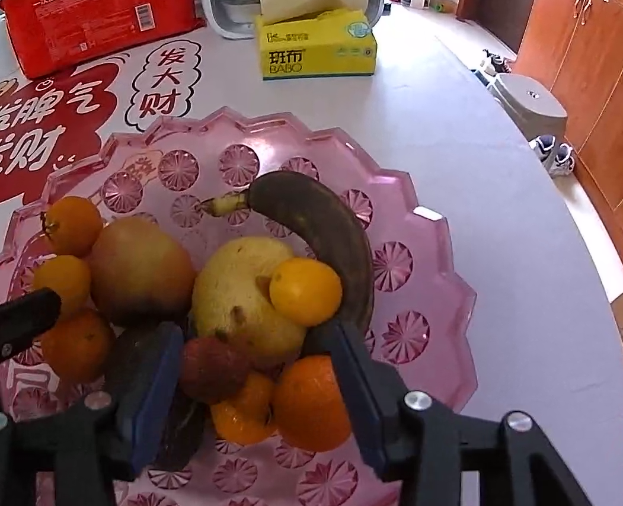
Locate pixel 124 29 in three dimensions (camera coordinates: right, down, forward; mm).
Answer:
(-256, -323, 395)

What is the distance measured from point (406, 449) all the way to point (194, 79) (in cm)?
42.2

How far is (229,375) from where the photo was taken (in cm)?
14.7

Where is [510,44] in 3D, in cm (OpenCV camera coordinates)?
(160.1, -154.3, 214.3)

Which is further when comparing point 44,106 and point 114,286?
point 44,106

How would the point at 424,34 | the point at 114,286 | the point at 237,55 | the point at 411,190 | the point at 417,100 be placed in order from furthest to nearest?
the point at 424,34 > the point at 237,55 > the point at 417,100 > the point at 411,190 > the point at 114,286

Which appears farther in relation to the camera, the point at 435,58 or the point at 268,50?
the point at 435,58

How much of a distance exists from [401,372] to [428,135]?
0.254 m

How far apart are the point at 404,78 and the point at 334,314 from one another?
34.0 cm

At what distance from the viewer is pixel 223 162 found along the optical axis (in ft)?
0.789

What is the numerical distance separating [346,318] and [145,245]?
11.0cm

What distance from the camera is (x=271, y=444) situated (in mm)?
173

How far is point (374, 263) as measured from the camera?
21.1cm

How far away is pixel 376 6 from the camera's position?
407 millimetres

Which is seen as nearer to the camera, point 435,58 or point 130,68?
point 130,68

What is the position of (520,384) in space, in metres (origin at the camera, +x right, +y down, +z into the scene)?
(0.151, 0.093, 0.214)

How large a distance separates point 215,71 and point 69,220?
29.3 centimetres

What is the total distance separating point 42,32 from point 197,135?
0.382 meters

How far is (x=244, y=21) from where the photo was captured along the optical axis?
405 mm

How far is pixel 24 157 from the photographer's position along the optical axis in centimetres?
29.8

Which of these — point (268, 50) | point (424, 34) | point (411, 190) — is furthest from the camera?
point (424, 34)

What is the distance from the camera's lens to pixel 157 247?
0.176m

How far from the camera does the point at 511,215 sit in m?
0.292
